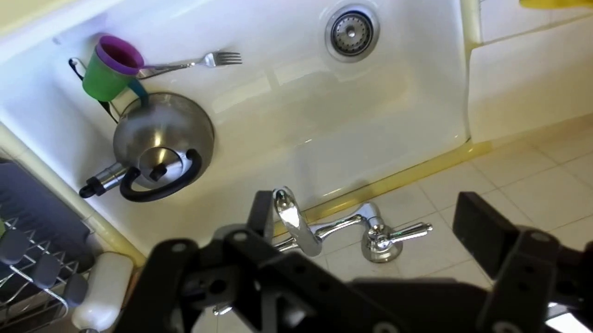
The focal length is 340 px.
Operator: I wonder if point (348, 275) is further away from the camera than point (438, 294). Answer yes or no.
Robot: Yes.
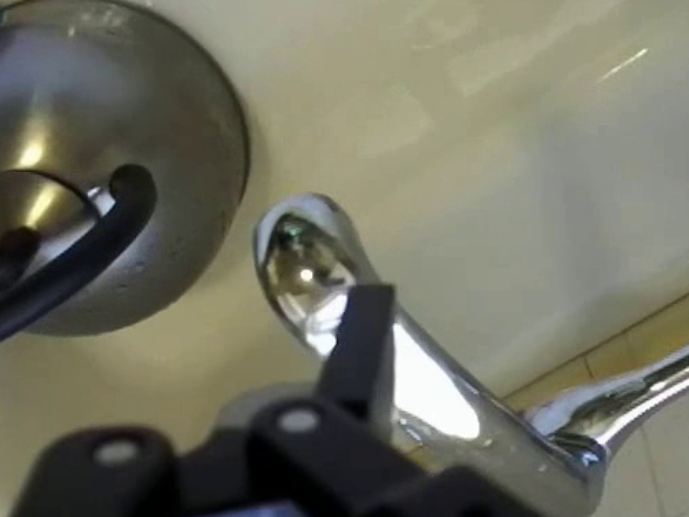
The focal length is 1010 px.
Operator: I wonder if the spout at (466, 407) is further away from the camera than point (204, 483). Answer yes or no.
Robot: Yes.
